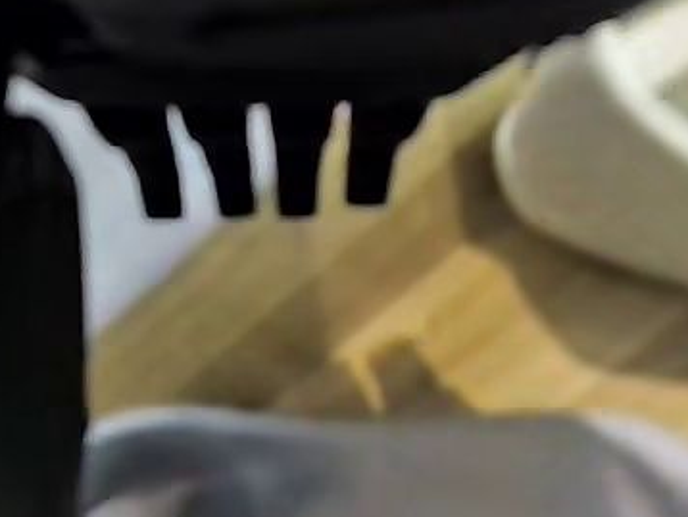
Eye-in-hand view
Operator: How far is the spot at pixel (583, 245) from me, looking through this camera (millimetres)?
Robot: 192
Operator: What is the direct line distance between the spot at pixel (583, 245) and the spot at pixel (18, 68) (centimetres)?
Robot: 17
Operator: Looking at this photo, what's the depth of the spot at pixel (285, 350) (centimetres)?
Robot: 25
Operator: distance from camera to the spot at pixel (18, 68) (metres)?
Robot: 0.06
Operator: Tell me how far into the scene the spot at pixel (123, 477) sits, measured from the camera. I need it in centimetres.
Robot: 17
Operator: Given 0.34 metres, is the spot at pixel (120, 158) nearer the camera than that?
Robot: yes
